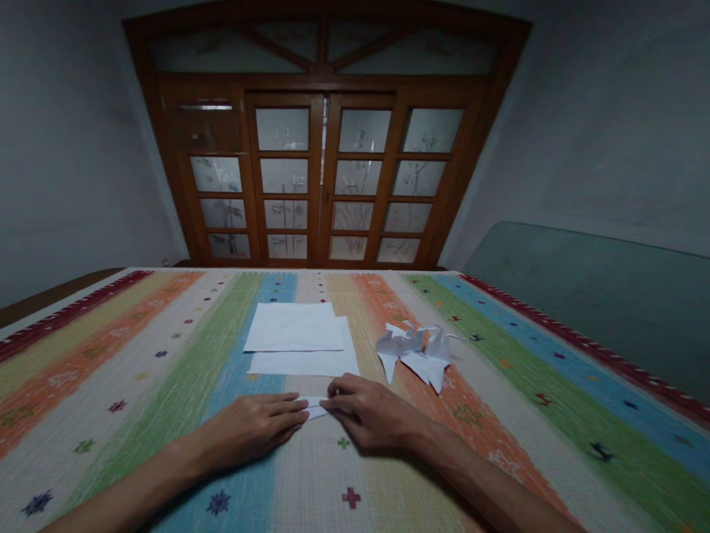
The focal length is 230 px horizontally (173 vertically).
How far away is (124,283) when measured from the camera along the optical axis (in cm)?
64.8

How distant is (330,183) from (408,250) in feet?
4.083

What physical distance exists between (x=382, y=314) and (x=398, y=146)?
1.925m

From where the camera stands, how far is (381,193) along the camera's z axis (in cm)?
216.7

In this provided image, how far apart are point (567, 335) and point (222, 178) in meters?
2.372

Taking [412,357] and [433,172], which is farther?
[433,172]

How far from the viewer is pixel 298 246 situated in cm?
238.9

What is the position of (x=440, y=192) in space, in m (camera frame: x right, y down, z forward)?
(0.751, -0.887, 2.288)

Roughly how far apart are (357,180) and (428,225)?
3.176ft

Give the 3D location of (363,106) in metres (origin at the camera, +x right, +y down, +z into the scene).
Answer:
(0.047, -1.492, 1.675)

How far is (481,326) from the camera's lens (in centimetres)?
66.8

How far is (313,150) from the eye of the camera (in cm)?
187.7

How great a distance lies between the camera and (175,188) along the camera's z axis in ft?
6.024

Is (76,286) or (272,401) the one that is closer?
(272,401)

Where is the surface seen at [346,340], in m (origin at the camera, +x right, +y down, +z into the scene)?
(-0.020, 0.220, 0.519)

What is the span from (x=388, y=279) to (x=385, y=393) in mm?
589

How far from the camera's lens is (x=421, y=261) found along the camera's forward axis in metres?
2.873

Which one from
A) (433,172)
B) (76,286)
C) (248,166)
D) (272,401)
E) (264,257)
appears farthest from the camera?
(264,257)

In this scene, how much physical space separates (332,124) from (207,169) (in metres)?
1.130

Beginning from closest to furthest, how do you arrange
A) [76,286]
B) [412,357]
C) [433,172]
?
[412,357] → [76,286] → [433,172]

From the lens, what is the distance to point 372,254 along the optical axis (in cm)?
252.7

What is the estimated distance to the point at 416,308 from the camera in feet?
2.344
